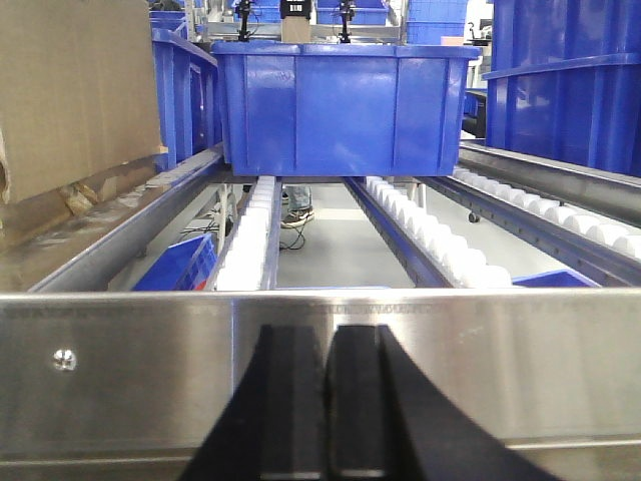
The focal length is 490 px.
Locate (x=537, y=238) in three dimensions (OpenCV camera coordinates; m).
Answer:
(0.214, 0.015, 0.491)

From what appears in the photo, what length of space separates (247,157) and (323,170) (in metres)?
0.11

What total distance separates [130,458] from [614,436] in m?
0.20

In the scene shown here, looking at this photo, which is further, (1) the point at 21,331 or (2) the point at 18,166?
(2) the point at 18,166

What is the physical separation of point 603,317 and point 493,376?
53mm

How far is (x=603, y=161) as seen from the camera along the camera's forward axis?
693 mm

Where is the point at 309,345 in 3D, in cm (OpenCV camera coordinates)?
(-0.2, 2.4, 9.8)

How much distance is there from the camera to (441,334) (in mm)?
208

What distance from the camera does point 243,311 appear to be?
205mm

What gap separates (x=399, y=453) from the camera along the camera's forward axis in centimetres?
7.5

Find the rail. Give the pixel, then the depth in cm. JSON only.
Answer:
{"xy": [131, 371], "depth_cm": 20.2}

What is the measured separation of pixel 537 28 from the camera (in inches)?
30.20

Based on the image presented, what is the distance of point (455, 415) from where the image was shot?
7.8 centimetres

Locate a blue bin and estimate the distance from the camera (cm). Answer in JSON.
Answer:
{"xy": [341, 105], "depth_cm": 67.8}

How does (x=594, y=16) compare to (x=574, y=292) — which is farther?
(x=594, y=16)

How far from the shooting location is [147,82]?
55.8 centimetres

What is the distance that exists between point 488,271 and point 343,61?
42.7 centimetres

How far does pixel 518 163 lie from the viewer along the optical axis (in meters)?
0.74

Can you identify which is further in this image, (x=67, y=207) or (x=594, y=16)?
(x=594, y=16)

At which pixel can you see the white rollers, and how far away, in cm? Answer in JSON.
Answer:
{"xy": [250, 251], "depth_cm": 34.4}
